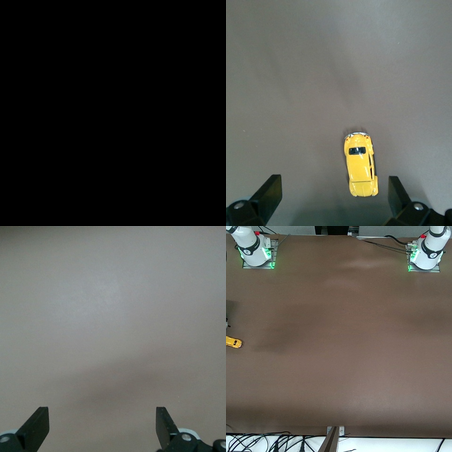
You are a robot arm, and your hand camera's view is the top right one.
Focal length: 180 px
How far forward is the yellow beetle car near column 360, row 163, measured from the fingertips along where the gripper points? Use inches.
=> Approx. 4.1 inches.
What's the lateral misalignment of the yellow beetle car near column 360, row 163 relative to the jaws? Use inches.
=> Looks like 1.2 inches to the right.
